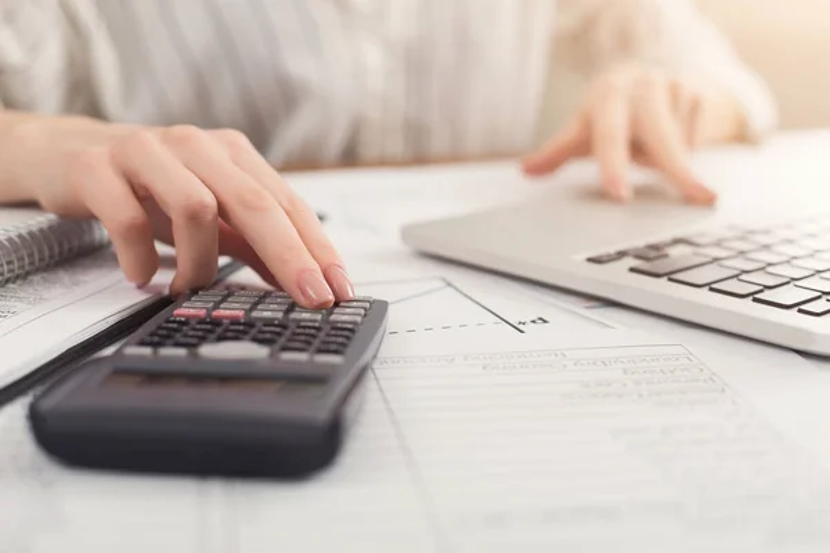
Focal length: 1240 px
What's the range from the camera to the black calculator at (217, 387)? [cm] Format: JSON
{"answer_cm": 32.8}

